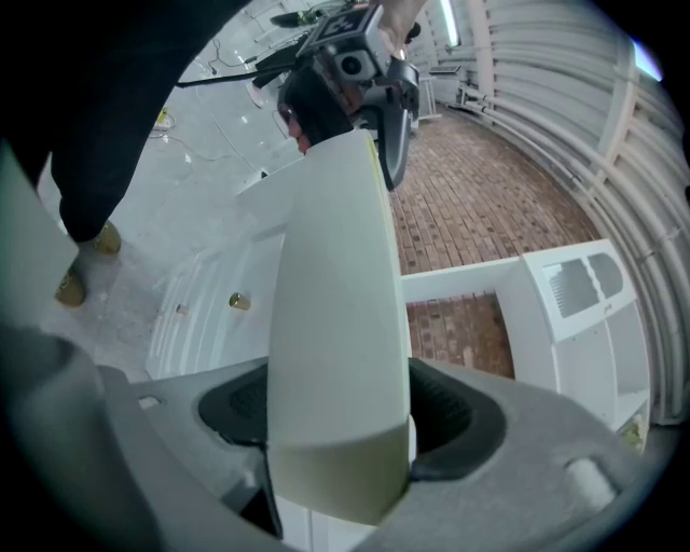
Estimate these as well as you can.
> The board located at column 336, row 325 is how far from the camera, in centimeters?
8.4
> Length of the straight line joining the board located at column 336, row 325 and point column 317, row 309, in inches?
0.6
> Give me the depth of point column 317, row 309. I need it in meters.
0.090
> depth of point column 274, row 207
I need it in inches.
37.5
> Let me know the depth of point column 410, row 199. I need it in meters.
1.107
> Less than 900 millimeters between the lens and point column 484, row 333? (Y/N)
Y
